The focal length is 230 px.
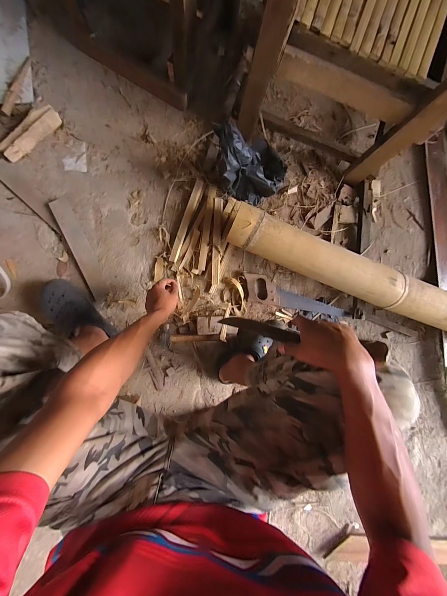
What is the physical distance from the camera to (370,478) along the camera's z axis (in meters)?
0.301

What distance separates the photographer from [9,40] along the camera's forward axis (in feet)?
2.454

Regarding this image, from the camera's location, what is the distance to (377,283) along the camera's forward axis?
0.690m

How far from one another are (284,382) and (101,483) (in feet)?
1.144

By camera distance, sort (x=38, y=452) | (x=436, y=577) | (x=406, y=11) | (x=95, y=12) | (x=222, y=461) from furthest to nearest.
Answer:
(x=95, y=12), (x=406, y=11), (x=222, y=461), (x=436, y=577), (x=38, y=452)

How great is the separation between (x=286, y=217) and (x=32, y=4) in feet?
3.478

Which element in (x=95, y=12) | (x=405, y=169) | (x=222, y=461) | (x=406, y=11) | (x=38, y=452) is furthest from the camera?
(x=405, y=169)

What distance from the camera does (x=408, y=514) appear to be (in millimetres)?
284

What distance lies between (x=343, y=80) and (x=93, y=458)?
92.0 cm

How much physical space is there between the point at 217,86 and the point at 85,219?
0.675m

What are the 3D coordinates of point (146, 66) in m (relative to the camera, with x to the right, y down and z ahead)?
(-0.271, -0.802, 0.817)

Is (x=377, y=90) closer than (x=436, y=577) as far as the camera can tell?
No

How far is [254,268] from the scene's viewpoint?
0.786 metres

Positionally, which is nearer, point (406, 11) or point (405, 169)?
point (406, 11)

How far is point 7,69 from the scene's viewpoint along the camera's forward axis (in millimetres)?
742

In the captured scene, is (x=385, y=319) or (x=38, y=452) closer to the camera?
(x=38, y=452)

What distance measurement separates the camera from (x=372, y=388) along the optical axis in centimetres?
30.0

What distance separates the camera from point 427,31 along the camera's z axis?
1.701 feet

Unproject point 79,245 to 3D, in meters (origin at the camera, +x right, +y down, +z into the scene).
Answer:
(-0.440, -0.159, 0.704)

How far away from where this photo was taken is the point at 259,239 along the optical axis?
25.79 inches

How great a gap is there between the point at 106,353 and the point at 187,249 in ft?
1.488

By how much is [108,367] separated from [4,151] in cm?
78.3

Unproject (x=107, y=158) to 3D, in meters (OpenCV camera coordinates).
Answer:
(-0.372, -0.444, 0.745)
